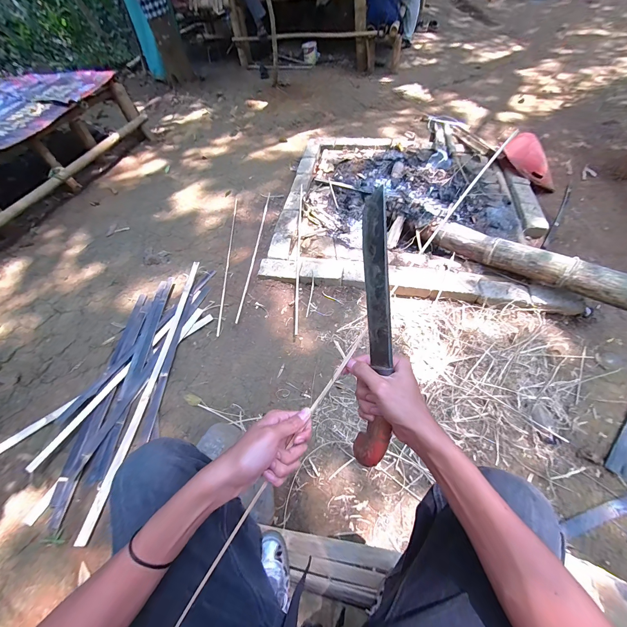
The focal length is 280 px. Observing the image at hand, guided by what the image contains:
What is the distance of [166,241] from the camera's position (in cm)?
170.3

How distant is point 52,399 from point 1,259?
124.0 centimetres

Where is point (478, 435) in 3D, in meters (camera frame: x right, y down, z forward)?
(0.568, 0.419, 0.962)

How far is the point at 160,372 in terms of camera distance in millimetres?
1149

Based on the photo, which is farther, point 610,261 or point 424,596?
point 610,261

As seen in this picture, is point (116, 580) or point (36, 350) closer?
point (116, 580)

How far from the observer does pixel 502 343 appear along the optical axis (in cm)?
113.1

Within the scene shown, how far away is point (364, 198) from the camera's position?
183.6 cm

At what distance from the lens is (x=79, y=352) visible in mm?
1285

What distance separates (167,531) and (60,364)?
1407 millimetres

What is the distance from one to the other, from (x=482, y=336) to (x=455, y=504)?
0.99m

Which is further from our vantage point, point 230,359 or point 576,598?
point 230,359

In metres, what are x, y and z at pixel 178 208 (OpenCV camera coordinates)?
(-0.928, -0.718, 1.915)

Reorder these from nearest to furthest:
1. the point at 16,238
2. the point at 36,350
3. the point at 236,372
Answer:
the point at 236,372, the point at 36,350, the point at 16,238

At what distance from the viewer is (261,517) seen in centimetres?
72.9

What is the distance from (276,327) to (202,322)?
0.34 metres

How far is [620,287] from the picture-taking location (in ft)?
3.41

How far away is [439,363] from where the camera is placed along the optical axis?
1.13 meters

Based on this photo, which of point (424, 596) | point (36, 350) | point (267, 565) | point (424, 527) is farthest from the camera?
point (36, 350)

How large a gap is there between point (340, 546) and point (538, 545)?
0.53m

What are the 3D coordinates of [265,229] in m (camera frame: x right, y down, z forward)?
(-0.296, -0.513, 1.709)

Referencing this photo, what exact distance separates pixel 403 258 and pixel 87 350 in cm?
157.9

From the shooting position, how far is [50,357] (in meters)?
1.27
